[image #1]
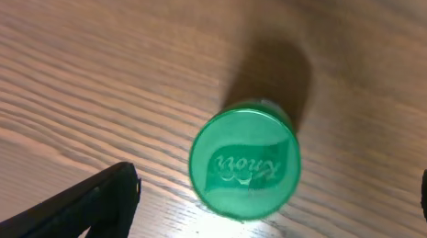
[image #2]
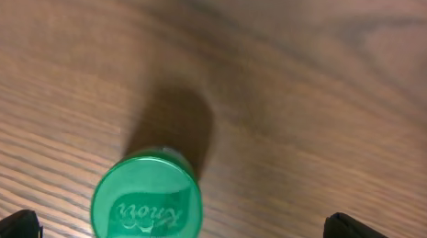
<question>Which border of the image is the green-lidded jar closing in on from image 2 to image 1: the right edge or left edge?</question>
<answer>Right edge</answer>
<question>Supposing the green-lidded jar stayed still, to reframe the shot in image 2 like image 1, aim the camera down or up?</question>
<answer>Down</answer>
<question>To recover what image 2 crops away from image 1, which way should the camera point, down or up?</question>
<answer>Down</answer>
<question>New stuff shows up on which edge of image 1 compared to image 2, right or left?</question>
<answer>Left</answer>
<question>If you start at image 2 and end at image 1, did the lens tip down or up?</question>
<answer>Down</answer>
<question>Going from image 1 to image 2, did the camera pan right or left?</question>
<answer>Right</answer>
